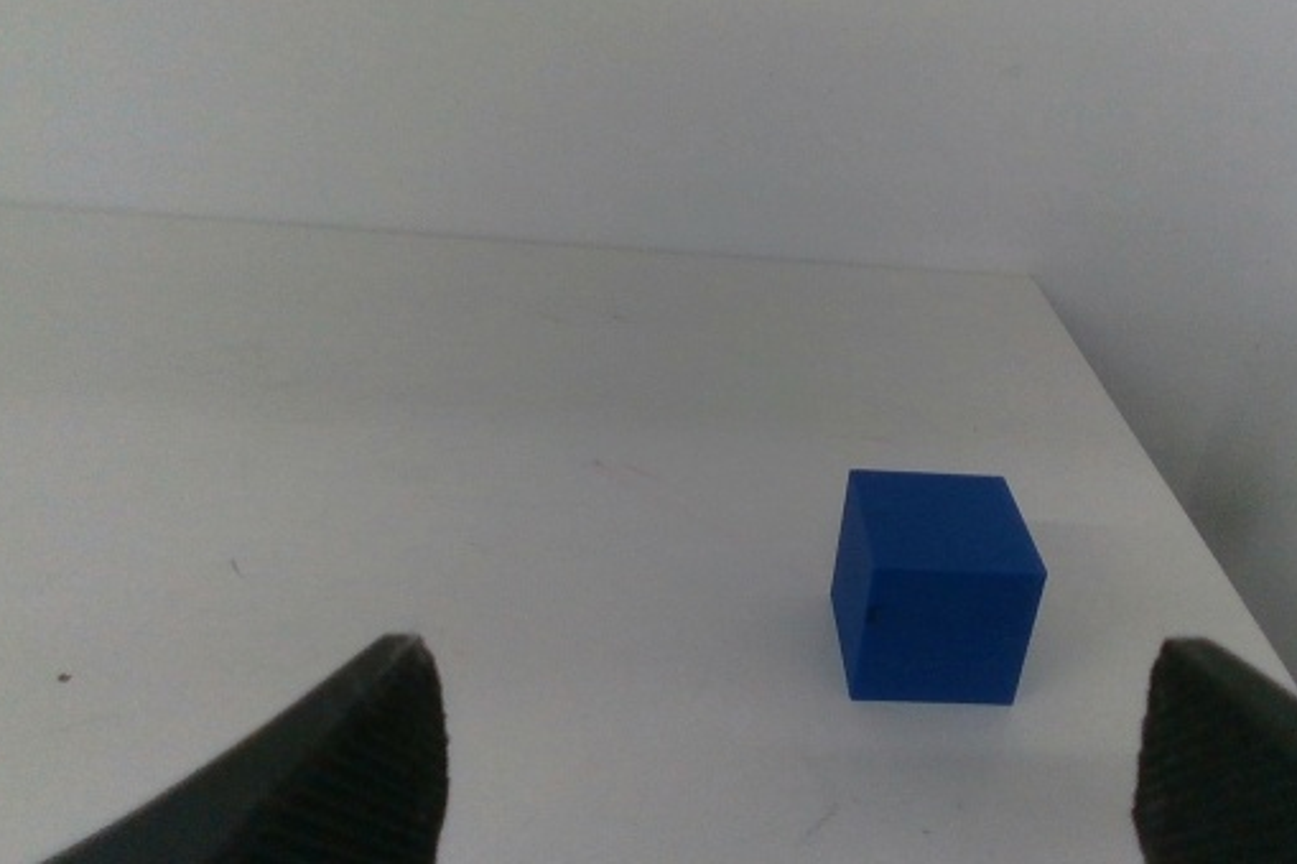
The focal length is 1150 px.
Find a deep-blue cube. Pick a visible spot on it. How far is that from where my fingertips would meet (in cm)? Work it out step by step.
Where the fingertips would meet: pixel (792, 722), depth: about 11.9 cm
Deep-blue cube: pixel (938, 569), depth: about 32.0 cm
Forward = object depth - fingertip depth = 32.0 - 11.9 = 20.1 cm
Right of the fingertips: about 5.3 cm
Down from the fingertips: about 1.2 cm
Total distance = sqrt(forward^2 + right^2 + down^2) = sqrt(20.1^2 + 5.3^2 + 1.2^2) = 20.8 cm
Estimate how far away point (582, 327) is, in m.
0.552
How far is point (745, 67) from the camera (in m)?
0.589
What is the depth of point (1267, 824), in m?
0.093
